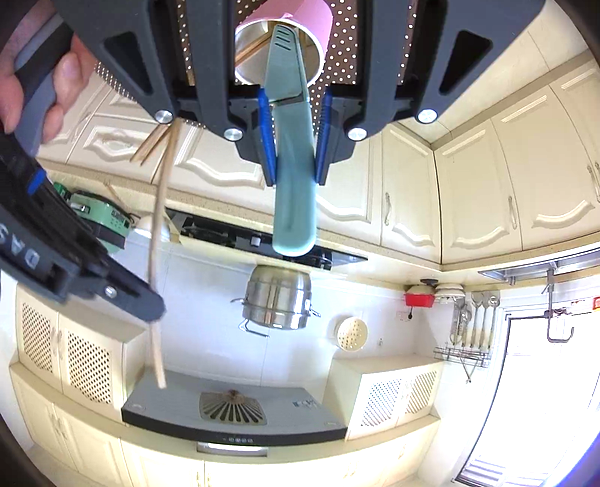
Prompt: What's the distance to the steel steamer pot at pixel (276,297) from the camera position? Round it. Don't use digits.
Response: ninety centimetres

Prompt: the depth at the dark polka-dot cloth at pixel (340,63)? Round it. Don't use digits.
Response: twenty-three centimetres

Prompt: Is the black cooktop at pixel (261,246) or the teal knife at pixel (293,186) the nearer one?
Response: the teal knife

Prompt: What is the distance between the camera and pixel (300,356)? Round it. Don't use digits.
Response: one hundred twenty-four centimetres

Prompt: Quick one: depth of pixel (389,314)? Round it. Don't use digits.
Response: one hundred fifty-four centimetres

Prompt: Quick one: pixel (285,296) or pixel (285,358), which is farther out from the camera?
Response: pixel (285,358)

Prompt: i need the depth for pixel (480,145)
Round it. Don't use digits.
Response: eighty-six centimetres

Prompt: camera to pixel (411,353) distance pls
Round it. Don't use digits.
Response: one hundred fifty-two centimetres

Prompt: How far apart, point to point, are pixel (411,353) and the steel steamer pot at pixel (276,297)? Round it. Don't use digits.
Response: one hundred thirty-seven centimetres

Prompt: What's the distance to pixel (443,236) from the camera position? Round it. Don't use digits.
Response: one hundred four centimetres

